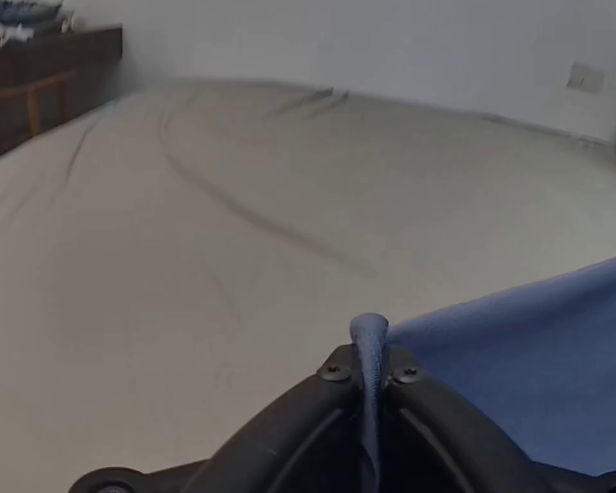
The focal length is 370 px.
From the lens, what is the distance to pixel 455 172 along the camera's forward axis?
762 mm

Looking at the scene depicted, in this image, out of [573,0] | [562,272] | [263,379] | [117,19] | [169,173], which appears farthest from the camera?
[117,19]

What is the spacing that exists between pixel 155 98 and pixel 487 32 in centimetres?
122.0

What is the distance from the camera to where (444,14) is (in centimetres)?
107.0

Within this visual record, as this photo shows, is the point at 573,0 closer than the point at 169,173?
No

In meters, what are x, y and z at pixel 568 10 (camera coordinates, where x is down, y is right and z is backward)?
(-0.884, 0.973, -0.938)

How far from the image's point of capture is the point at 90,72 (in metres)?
1.412

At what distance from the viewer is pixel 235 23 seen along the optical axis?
48.12 inches

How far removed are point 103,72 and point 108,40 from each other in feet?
0.691

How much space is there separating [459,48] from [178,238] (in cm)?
120.1

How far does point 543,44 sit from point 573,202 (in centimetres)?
82.1

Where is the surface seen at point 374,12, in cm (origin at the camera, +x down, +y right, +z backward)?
(-84.0, 21.6, -111.7)

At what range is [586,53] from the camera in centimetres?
101.1

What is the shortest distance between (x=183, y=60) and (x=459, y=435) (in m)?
1.600

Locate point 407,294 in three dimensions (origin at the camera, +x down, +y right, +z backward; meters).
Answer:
(0.062, 0.122, -0.442)

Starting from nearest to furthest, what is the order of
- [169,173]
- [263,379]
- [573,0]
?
[263,379], [169,173], [573,0]

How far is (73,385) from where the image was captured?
0.307 m

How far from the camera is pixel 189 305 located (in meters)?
0.412

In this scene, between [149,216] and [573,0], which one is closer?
[149,216]

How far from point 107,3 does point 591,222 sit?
1.915m

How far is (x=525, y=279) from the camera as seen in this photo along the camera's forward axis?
1.514 ft

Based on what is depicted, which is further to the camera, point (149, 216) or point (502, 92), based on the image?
point (502, 92)

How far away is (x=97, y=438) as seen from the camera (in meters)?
0.270
